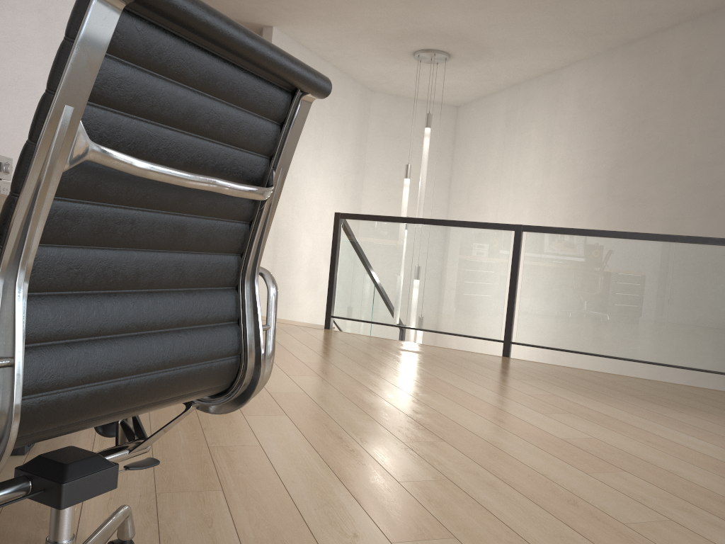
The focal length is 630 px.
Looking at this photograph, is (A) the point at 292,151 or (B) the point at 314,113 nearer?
(A) the point at 292,151

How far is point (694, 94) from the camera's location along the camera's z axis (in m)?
4.76

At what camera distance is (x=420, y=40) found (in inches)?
231

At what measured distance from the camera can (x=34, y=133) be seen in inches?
26.1

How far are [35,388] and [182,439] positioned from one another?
1.53 m

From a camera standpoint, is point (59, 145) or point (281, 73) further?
point (281, 73)

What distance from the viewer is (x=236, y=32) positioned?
31.4 inches

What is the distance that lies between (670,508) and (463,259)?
3069 millimetres

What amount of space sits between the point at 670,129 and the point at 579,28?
1.13 meters

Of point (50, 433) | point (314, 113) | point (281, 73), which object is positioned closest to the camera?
point (50, 433)

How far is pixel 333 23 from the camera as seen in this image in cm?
562

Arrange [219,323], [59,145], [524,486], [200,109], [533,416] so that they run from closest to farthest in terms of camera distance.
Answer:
1. [59,145]
2. [200,109]
3. [219,323]
4. [524,486]
5. [533,416]

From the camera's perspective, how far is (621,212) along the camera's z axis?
537cm

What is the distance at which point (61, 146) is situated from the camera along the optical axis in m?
0.68

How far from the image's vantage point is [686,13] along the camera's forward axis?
4735 millimetres

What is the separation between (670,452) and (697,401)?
1.35 m

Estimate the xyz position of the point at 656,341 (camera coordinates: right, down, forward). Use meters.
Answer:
(2.03, 0.48, 4.32)

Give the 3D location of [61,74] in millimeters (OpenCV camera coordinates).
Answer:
(-314, -206, 655)

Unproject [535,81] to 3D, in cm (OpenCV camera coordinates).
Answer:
(185, -204, 670)

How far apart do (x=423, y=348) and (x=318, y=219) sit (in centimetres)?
265

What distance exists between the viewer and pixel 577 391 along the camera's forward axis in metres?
3.67

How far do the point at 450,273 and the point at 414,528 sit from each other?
11.2ft
